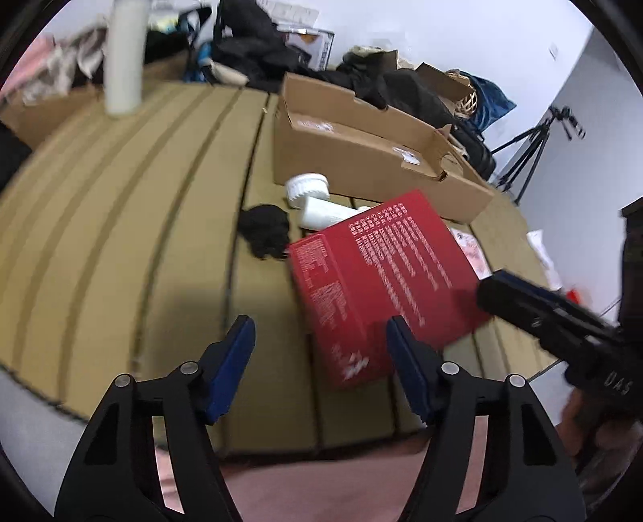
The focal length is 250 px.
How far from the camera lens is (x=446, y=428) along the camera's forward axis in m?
0.047

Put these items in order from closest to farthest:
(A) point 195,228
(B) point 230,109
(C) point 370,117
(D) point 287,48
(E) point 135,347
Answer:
(E) point 135,347 < (A) point 195,228 < (B) point 230,109 < (C) point 370,117 < (D) point 287,48

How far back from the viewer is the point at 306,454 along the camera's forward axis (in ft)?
0.376

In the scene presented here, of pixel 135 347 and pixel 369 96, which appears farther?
pixel 369 96

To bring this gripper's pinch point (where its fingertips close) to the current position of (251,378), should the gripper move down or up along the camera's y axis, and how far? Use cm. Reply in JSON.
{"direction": "down", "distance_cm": 4.1}

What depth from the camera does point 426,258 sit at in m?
0.140

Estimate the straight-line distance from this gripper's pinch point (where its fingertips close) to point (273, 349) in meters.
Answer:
0.044

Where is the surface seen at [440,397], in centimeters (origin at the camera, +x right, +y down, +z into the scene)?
(3.8, 4.5, 6.2)

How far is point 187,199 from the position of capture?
0.636ft

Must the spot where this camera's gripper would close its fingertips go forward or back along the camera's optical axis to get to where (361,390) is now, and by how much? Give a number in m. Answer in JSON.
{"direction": "forward", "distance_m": 0.021}

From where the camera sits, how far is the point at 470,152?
1.998 ft

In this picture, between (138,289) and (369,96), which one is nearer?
(138,289)

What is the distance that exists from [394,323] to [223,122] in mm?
329

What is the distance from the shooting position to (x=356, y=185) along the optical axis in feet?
0.843

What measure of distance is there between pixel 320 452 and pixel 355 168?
24.5cm

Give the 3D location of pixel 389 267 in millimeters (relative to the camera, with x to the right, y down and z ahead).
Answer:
(41, 7, 144)

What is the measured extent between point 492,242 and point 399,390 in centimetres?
34.6

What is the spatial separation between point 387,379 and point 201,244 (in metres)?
0.174

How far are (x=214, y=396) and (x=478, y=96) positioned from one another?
119.0 cm

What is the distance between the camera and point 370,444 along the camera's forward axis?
0.128 metres

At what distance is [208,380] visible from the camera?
2.65 inches

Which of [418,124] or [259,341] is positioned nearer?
[259,341]

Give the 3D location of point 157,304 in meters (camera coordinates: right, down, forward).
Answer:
(-0.107, 0.033, 0.136)

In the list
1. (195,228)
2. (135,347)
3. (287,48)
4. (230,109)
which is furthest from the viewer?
(287,48)

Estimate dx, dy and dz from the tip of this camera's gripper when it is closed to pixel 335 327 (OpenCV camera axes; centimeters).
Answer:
(0.9, 0.6, 0.6)

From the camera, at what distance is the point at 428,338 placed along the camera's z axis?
0.392 feet

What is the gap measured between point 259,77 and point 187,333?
0.576 meters
